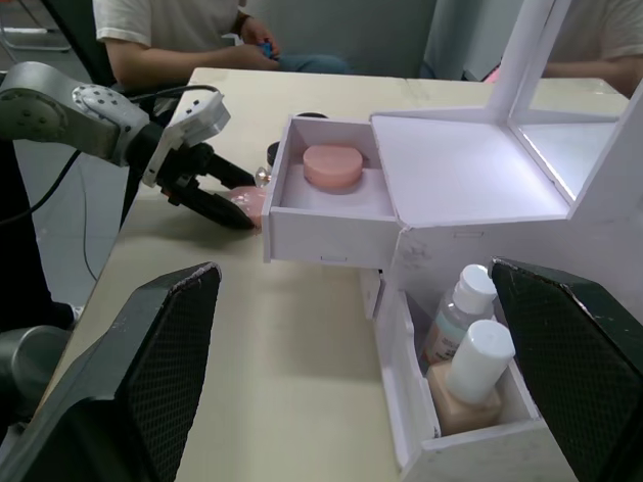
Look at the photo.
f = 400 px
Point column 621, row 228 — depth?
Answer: 0.264 metres
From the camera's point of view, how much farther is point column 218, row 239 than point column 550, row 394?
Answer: 0.321 metres
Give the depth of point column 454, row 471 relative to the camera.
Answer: 0.225 metres
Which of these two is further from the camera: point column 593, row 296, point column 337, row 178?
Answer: Point column 337, row 178
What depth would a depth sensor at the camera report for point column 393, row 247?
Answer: 0.283 metres
